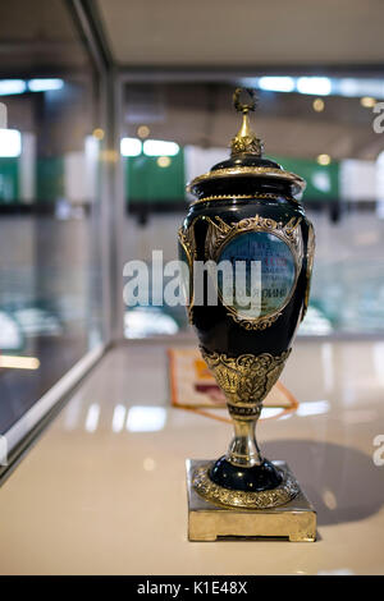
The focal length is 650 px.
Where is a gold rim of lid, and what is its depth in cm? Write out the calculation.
Position in the image: (251, 174)
Opposite edges: (187, 184), (304, 179)
Size in the image = sqrt((304 - 187)^2 + (184 - 179)^2) = 117 px
Real size: about 12.0 cm
Distance from the camera = focal length * real size / size in the image = 650 * 12.0 / 117 = 66.7 cm
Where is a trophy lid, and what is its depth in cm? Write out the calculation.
Position in the image: (247, 157)
Opposite edges: (233, 95), (293, 196)
Size in the image = sqrt((293 - 233)^2 + (196 - 95)^2) = 117 px
Real size: about 12.1 cm
Distance from the camera = focal length * real size / size in the image = 650 * 12.1 / 117 = 67.2 cm
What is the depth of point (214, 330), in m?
0.68
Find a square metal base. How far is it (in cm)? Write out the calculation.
Position in the image: (248, 519)
Opposite edges: (188, 510), (315, 524)
Size in the image = sqrt((315 - 188)^2 + (524 - 510)^2) = 128 px
Real size: about 12.9 cm
Distance from the camera = focal length * real size / size in the image = 650 * 12.9 / 128 = 65.5 cm
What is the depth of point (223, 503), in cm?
67.4
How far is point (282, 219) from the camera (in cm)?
65.1
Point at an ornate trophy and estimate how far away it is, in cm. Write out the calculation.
Position in the image: (248, 334)
Opposite edges: (248, 92), (248, 533)
Size in the image = 533 - 92 = 441 px
Real size: about 45.1 cm
Distance from the camera = focal length * real size / size in the image = 650 * 45.1 / 441 = 66.5 cm
